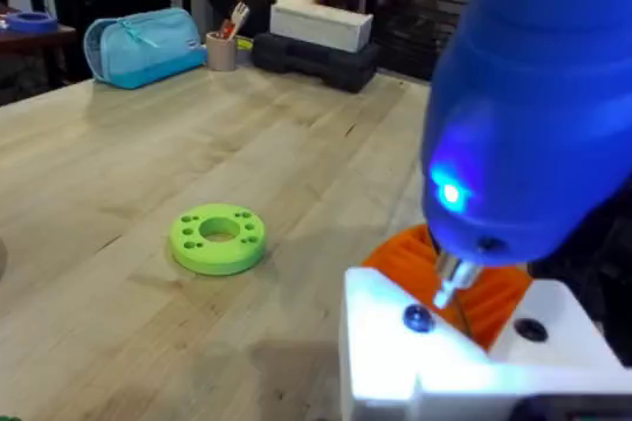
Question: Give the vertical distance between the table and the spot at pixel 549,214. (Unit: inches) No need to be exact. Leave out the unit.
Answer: 9

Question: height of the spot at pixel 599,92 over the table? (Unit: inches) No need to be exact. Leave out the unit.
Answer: 10

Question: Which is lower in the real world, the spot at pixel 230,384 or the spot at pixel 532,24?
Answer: spot at pixel 230,384

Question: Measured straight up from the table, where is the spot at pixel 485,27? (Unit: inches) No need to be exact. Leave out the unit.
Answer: 11

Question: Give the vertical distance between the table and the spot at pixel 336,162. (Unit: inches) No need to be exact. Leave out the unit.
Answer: 0

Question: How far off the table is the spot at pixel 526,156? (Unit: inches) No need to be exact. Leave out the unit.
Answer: 10

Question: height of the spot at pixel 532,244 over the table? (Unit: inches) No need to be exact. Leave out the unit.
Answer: 9

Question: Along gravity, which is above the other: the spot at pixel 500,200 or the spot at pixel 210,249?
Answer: spot at pixel 500,200

